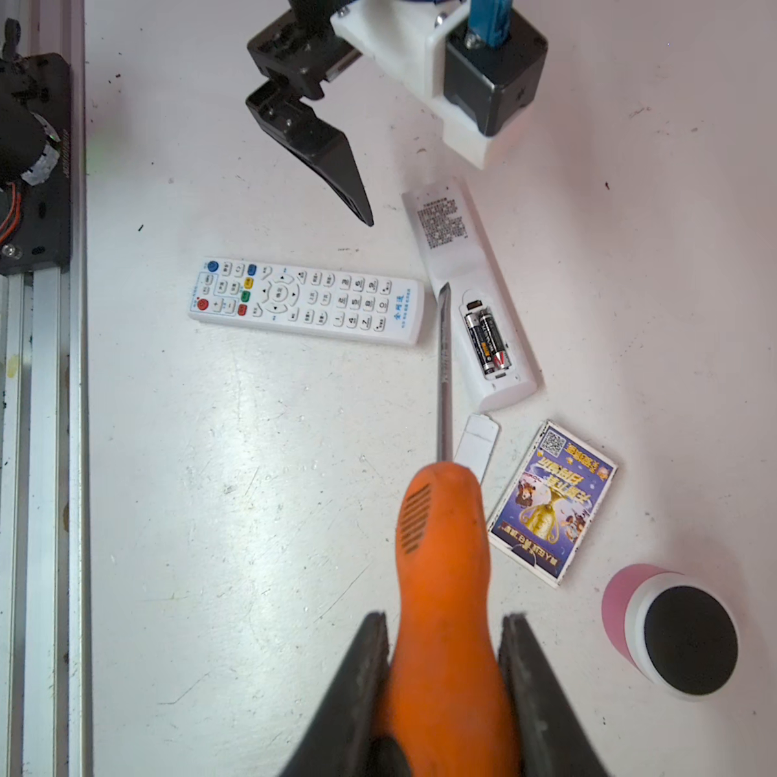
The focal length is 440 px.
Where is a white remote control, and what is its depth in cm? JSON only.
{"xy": [257, 295], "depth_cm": 33.6}
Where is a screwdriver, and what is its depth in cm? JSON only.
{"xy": [443, 710], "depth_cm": 6.6}
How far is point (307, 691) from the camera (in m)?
0.29
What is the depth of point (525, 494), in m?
0.30
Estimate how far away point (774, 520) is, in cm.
31.6
